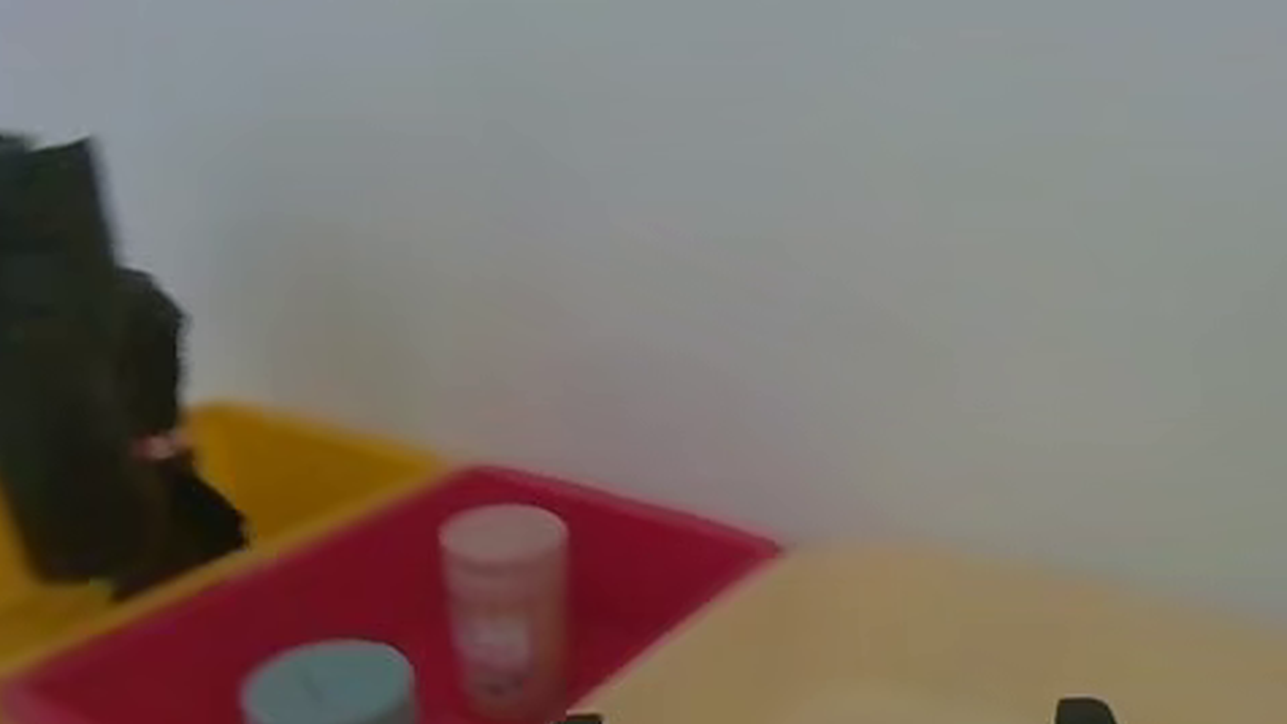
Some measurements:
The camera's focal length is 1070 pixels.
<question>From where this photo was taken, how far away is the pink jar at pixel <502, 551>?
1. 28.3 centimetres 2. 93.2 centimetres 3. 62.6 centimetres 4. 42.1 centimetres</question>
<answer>4</answer>
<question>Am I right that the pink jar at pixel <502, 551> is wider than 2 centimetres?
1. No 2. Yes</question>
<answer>2</answer>
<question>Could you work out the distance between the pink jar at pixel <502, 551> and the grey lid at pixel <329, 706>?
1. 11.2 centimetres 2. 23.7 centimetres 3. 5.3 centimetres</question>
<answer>1</answer>
